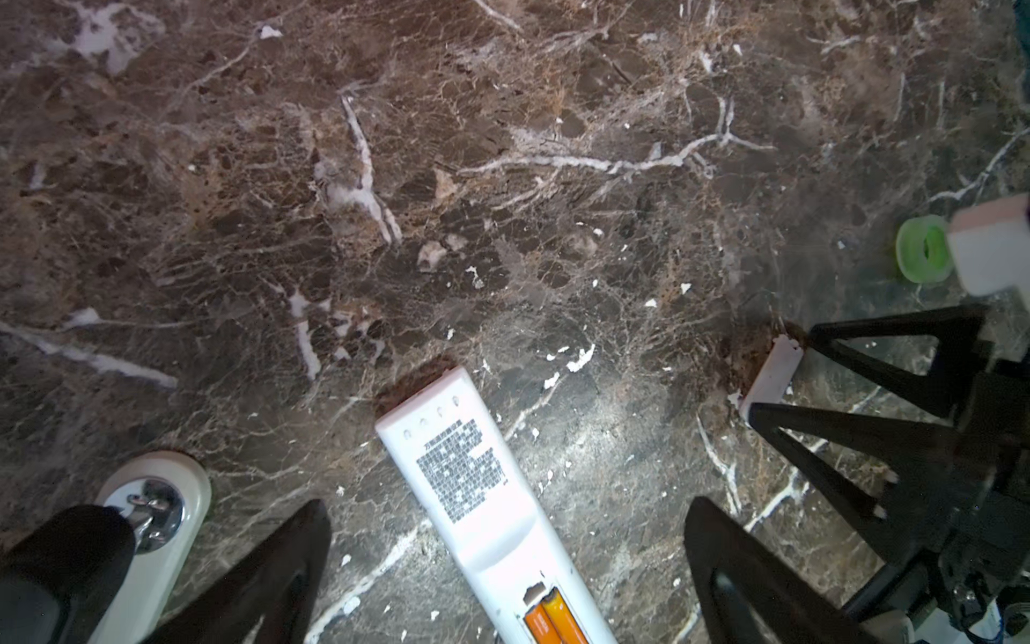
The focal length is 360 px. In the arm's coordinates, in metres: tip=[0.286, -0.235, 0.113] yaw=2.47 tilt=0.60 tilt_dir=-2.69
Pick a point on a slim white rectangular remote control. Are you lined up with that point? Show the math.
Slim white rectangular remote control: at (445, 444)
Spot straight below the gripper: (452, 435)
Gap right in the image ≈ -0.003 m
Gap up in the image ≈ -0.004 m
Image right, in the arm's axes = (cos(yaw), sin(yaw)) = (cos(2.47), sin(2.47)) = (-0.783, 0.622)
Image up, in the arm's axes = (-sin(yaw), cos(yaw)) = (-0.622, -0.783)
Move = gap right · image right + gap up · image up = -0.003 · (-0.783, 0.622) + (-0.004) · (-0.622, -0.783) = (0.005, 0.001) m
Goal = tip + move = (0.286, -0.235) + (0.005, 0.001) = (0.291, -0.234) m
Distance to move = √(0.005² + 0.001²) = 0.005 m
Lined up (within 0.02 m)? 0.005 < 0.02, so yes
